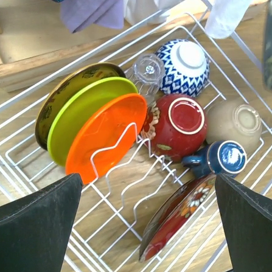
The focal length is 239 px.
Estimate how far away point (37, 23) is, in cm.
40.5
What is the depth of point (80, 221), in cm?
36.5
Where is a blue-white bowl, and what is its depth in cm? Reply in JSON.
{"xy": [183, 64], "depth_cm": 39.8}
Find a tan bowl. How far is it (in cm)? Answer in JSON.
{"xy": [235, 121], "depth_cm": 39.5}
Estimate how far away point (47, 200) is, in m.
0.105
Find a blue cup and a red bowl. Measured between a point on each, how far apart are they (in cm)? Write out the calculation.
Blue cup: pixel (226, 157), depth ~ 34.5 cm
Red bowl: pixel (183, 118), depth ~ 36.0 cm
Difference across the image ~ 8.3 cm
Depth difference = 36.0 - 34.5 = 1.5 cm
Total distance = sqrt(difference across the image**2 + depth difference**2) = sqrt(8.3**2 + 1.5**2) = 8.4 cm
